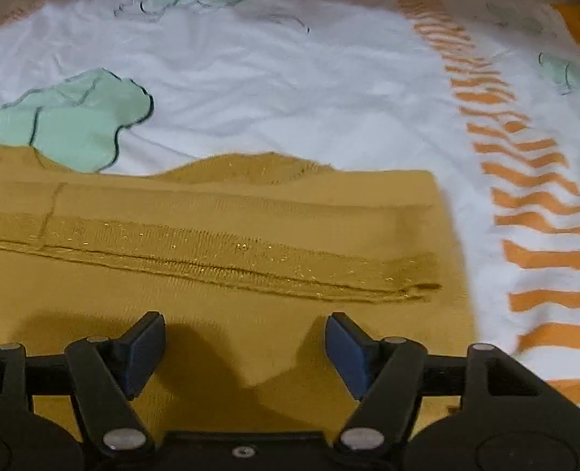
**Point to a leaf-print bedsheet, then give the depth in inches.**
[268, 79], 13 in

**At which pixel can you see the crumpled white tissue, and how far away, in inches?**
There isn't a crumpled white tissue in this view.

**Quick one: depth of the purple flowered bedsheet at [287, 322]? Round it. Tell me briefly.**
I don't see a purple flowered bedsheet.

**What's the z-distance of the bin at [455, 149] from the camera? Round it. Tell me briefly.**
I can't see the bin here.

